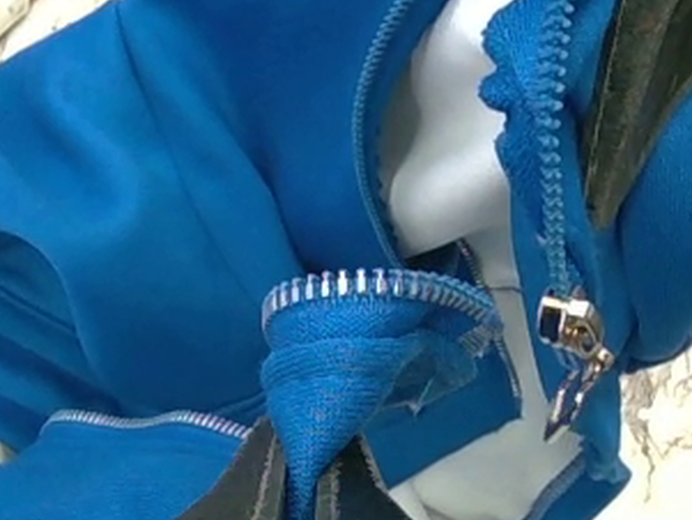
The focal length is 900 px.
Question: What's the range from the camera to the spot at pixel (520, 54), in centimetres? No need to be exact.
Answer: About 14 centimetres.

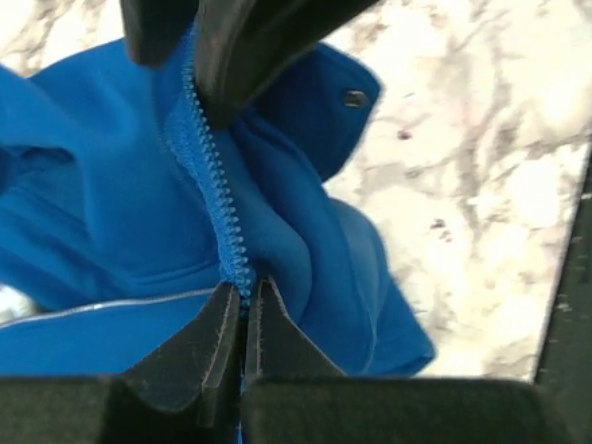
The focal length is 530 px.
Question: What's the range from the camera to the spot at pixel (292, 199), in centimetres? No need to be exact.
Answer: About 18 centimetres.

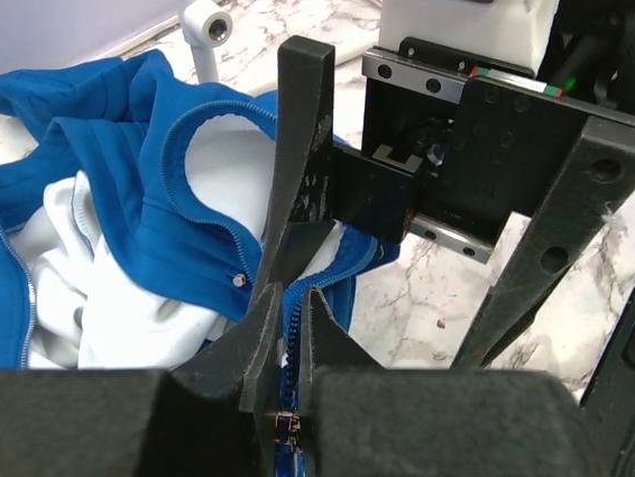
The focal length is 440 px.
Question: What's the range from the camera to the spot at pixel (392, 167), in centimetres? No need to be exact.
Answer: About 19 centimetres.

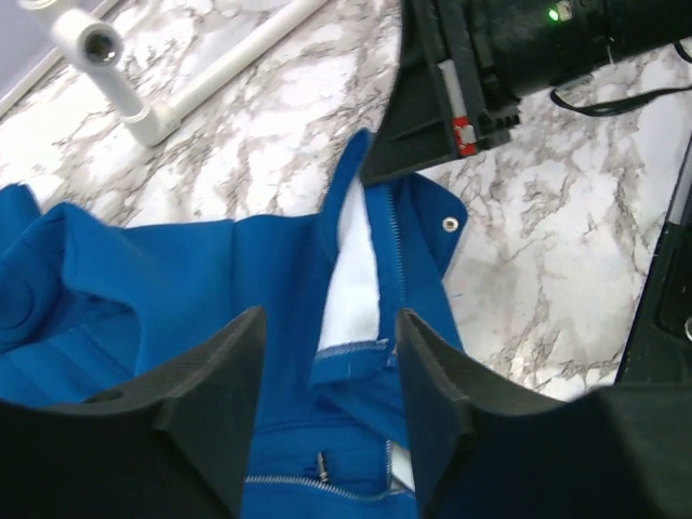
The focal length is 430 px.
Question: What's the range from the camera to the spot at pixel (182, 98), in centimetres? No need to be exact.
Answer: About 47 centimetres.

